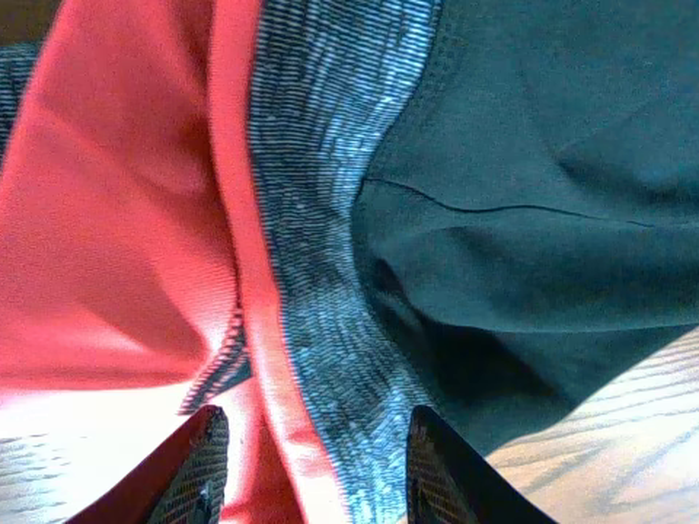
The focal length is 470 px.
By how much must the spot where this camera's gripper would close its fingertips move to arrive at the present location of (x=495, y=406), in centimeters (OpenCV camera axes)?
(7.1, 2.8, 11.2)

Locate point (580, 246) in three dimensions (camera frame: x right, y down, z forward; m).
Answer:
(0.097, -0.006, 0.208)

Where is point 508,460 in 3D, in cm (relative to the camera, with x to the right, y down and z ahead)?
(7.6, 9.6, 23.3)

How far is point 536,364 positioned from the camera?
8.58 inches

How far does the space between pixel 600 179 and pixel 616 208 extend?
18 millimetres

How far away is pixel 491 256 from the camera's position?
0.189 meters

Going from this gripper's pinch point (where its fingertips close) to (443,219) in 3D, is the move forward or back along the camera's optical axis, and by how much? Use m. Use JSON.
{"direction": "forward", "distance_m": 0.077}

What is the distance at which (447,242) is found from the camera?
0.581 feet

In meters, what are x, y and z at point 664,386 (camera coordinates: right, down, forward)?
(0.173, 0.069, 0.274)

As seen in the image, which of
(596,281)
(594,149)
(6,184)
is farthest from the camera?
(596,281)

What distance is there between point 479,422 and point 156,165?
164 millimetres

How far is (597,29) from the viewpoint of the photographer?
17.3cm

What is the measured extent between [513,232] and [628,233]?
0.066 meters

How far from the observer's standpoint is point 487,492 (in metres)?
0.063

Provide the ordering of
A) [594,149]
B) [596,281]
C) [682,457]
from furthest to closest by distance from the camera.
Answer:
[682,457] > [596,281] > [594,149]

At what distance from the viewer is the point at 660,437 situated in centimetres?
29.1

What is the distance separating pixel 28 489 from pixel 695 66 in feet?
0.920

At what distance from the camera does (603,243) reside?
214mm

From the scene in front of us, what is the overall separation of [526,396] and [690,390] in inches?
5.49

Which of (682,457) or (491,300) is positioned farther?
(682,457)

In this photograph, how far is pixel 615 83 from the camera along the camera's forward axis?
7.29 inches

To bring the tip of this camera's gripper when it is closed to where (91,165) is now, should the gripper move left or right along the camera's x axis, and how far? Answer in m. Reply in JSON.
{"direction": "left", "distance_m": 0.051}

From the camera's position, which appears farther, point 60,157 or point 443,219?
point 443,219

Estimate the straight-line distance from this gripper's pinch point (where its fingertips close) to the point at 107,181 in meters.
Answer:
0.073

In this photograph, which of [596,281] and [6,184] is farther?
[596,281]

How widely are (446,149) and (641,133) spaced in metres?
0.095

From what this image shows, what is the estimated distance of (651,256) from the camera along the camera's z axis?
229 mm
